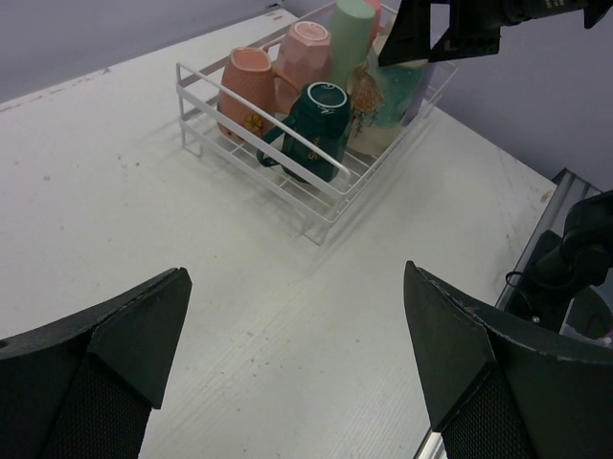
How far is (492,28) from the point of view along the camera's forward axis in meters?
0.368

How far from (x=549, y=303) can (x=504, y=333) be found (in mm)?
520

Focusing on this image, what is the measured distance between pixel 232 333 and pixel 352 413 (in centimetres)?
15.5

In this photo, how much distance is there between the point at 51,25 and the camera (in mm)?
549

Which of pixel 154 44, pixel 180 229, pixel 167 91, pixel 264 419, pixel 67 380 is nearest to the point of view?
pixel 67 380

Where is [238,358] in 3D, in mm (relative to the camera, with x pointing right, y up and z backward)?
(-79, -134, -398)

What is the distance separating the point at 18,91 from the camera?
56.4 cm

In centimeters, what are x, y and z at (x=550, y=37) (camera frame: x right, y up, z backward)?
(40.8, 33.5, -63.4)

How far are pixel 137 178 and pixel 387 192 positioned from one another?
0.365m

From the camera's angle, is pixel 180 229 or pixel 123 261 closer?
pixel 123 261

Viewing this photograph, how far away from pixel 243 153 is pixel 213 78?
0.628ft

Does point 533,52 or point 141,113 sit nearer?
point 141,113

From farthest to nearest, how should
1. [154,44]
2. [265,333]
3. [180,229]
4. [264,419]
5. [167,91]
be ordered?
[154,44], [167,91], [180,229], [265,333], [264,419]

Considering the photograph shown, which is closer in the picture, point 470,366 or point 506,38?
point 470,366

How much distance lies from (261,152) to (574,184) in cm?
61.5

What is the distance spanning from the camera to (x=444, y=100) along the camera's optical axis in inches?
31.40

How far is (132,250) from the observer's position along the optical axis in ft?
1.444

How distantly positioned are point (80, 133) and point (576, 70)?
795 mm

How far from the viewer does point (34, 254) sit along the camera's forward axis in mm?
411

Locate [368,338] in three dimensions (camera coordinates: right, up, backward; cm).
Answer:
(6.6, -12.7, -44.3)

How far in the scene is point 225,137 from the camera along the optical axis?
1.890 feet

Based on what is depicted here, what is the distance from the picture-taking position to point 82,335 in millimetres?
84

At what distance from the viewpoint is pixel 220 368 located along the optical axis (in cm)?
38.8
